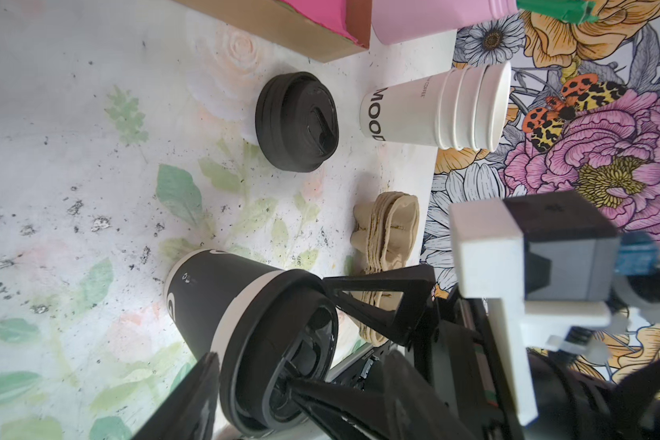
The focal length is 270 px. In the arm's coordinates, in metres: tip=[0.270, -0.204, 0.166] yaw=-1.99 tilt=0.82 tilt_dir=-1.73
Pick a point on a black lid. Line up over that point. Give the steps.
Black lid: pixel (245, 349)
Spot straight below the gripper: (152, 247)
Error right in the picture: about 0.004 m
Error up in the picture: about -0.020 m
Picture right, in the arm's axes = (cos(yaw), sin(yaw)) = (cos(-1.99), sin(-1.99)) = (-0.407, -0.913)
Picture up, in the arm's axes = (-sin(yaw), cos(yaw)) = (0.913, -0.407)
Move = error right * picture right + error up * picture up = 0.004 * (-0.407, -0.913) + (-0.020) * (0.913, -0.407) = (-0.020, 0.004) m
New position = tip + move = (0.270, -0.204) + (-0.020, 0.004) = (0.250, -0.200) m
Distance to move = sqrt((-0.020)^2 + 0.004^2) = 0.02040 m
Lined up before the move (within 0.02 m)? 0.02040 >= 0.02, so no
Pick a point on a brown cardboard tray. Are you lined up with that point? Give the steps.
Brown cardboard tray: pixel (262, 24)
Spot straight below the gripper: (152, 247)
Error right in the picture: about 0.100 m
Error up in the picture: about 0.157 m
Picture right, in the arm's axes = (cos(yaw), sin(yaw)) = (cos(-1.99), sin(-1.99)) = (-0.407, -0.913)
Picture up, in the arm's axes = (-sin(yaw), cos(yaw)) = (0.913, -0.407)
Move = error right * picture right + error up * picture up = 0.100 * (-0.407, -0.913) + 0.157 * (0.913, -0.407) = (0.103, -0.155) m
New position = tip + move = (0.270, -0.204) + (0.103, -0.155) = (0.373, -0.359) m
Distance to move = sqrt(0.103^2 + (-0.155)^2) = 0.186 m
Lined up (within 0.02 m)? 0.186 >= 0.02, so no
